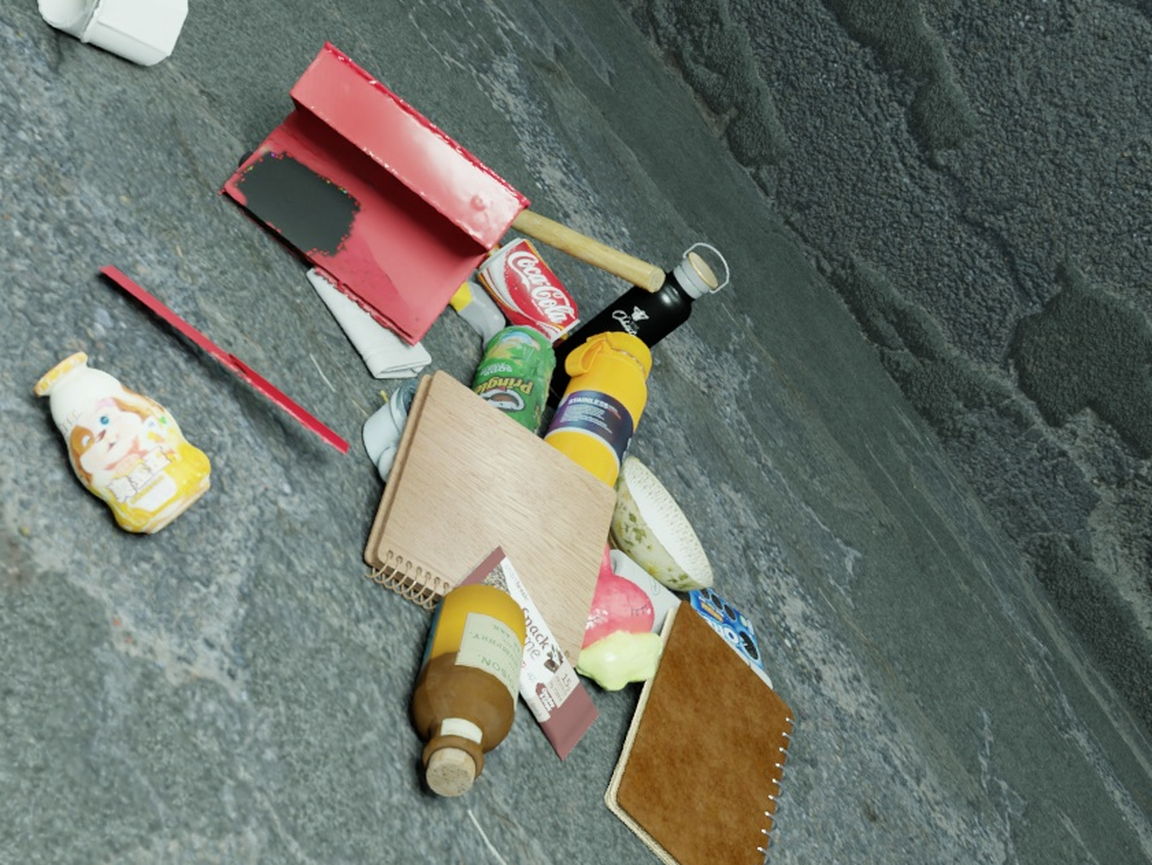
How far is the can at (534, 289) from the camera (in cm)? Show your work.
Edges: (494, 250), (562, 337)
True size parallel to the image plane ≈ 11.2 cm
Size in the image = √((562 − 494)² + (337 − 250)²) = 110 px
Focal length ≈ 1260 px
Distance from the camera = focal length × true size / size in the image = 1260 × 11.2 / 110 = 128.3 cm
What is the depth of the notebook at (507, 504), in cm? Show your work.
Edges: (388, 474), (603, 556)
True size parallel to the image plane ≈ 17.8 cm
Size in the image = √((603 − 388)² + (556 − 474)²) = 230 px
Distance from the camera = focal length × true size / size in the image = 1260 × 17.8 / 230 = 97.5 cm
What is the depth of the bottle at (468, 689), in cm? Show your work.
Edges: (488, 585), (445, 797)
True size parallel to the image plane ≈ 14.4 cm
Size in the image = √((488 − 445)² + (797 − 585)²) = 216 px
Distance from the camera = focal length × true size / size in the image = 1260 × 14.4 / 216 = 84.0 cm
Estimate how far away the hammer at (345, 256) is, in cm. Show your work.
Edges: (243, 165), (430, 324)
True size parallel to the image plane ≈ 23.3 cm
Size in the image = √((430 − 243)² + (324 − 165)²) = 245 px
Distance from the camera = focal length × true size / size in the image = 1260 × 23.3 / 245 = 119.8 cm
